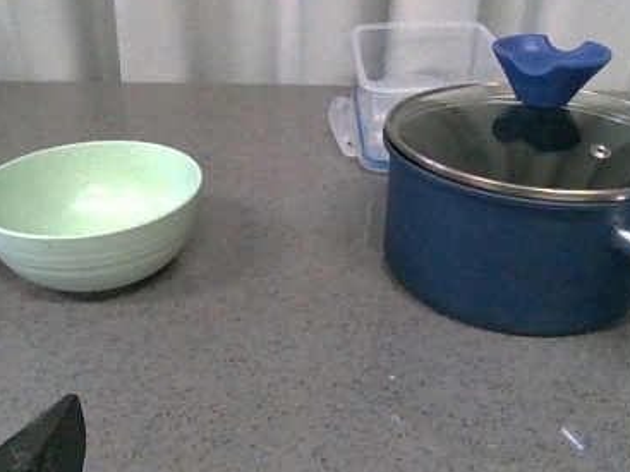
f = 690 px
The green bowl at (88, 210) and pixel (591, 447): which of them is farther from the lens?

The green bowl at (88, 210).

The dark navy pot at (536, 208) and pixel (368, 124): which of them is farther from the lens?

Pixel (368, 124).

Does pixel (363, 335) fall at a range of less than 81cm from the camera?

Yes.

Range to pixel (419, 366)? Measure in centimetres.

34.7cm.

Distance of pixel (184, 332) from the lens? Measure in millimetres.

368mm.

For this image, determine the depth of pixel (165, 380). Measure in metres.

0.334m.

